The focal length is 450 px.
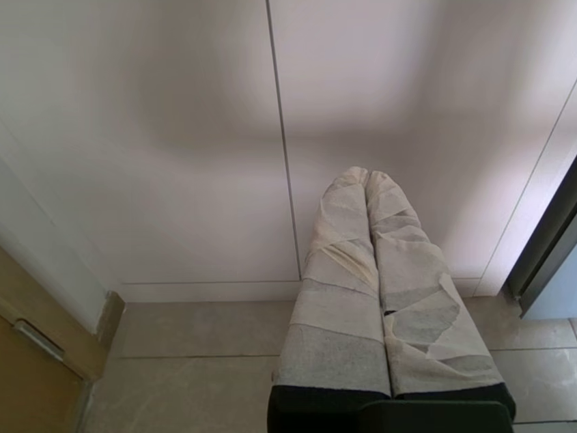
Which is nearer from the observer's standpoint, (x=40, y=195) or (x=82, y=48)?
(x=82, y=48)

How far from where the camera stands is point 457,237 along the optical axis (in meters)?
1.002

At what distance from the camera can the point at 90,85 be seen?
0.700m

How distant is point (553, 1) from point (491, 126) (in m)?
0.220

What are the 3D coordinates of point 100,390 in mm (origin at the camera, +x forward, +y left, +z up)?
(1152, 466, -432)

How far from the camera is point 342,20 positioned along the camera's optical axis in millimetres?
606

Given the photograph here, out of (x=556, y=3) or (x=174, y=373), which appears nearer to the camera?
(x=556, y=3)

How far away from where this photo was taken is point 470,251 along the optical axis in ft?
3.435

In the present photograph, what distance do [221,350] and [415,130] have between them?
0.773 meters

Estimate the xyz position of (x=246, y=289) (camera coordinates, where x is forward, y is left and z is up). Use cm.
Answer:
(122.0, 11.0, -19.7)

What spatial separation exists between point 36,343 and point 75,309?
16.0cm

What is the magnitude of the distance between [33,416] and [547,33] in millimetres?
1126

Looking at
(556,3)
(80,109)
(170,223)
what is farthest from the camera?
(170,223)

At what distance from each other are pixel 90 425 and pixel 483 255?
40.37 inches

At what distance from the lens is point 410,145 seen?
2.579ft

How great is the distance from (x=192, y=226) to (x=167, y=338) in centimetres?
39.8

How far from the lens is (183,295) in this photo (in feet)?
4.055

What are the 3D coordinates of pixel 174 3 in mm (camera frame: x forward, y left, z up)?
(597, 150, 281)

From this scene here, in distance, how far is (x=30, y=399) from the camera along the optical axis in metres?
0.910

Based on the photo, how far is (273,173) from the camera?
85.9 cm

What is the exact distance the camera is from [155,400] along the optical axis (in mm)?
1128

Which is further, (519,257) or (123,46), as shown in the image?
(519,257)

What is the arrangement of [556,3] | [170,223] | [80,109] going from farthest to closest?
[170,223]
[80,109]
[556,3]
